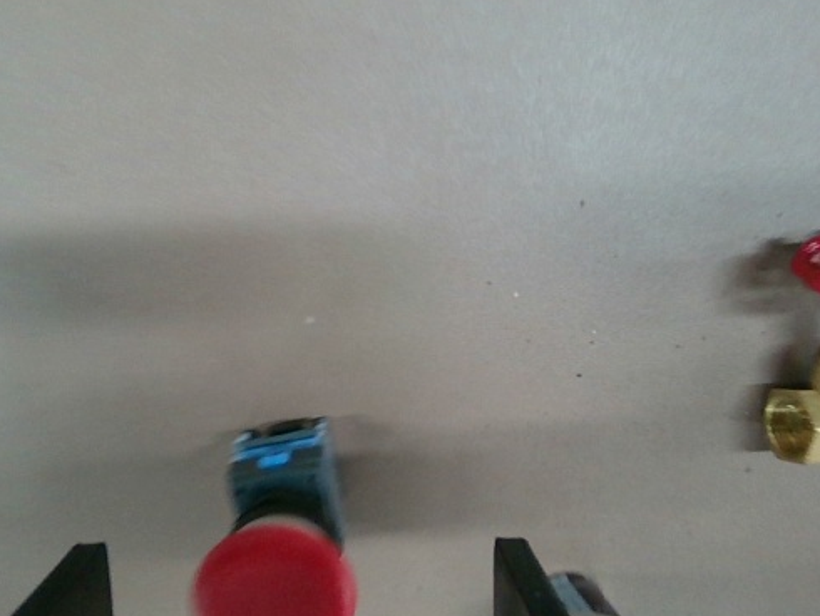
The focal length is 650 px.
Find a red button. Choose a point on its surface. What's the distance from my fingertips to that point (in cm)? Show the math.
Where the fingertips would meet: pixel (305, 555), depth ≈ 16.4 cm
Red button: pixel (276, 586), depth ≈ 14.9 cm
Forward = object depth - fingertip depth = 14.9 - 16.4 = -1.5 cm
Right of the fingertips ≈ -0.6 cm
Down from the fingertips ≈ 0.1 cm
Distance = √(forward² + right² + down²) = √((-1.5)² + (-0.6)² + 0.1²) = 1.6 cm
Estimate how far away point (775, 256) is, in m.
0.211
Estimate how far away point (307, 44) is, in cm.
19.4
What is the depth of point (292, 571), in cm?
14.8
